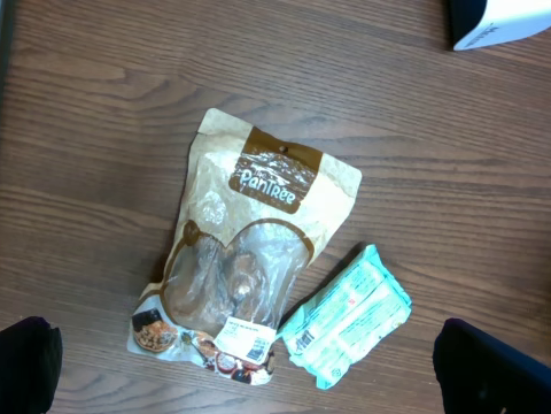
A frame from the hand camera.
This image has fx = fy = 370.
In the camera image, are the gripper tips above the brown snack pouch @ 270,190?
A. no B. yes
A

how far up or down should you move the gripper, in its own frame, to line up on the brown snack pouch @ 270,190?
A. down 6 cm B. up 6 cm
A

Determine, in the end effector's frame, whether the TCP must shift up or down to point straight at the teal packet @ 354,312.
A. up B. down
B

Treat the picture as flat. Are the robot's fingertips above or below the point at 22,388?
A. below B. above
B

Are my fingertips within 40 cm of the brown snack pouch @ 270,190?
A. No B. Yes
B

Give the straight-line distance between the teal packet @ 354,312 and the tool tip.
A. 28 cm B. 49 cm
A

